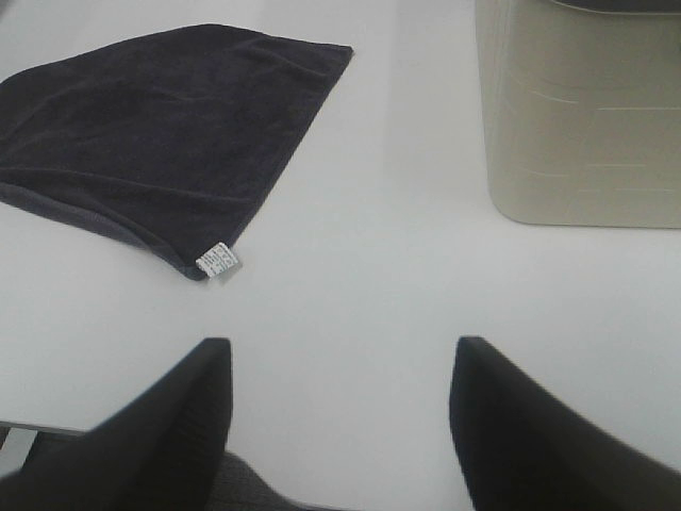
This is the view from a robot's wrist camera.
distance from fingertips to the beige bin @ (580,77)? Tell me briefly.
Right now, the beige bin @ (580,77) is 24.0cm from the gripper tips.
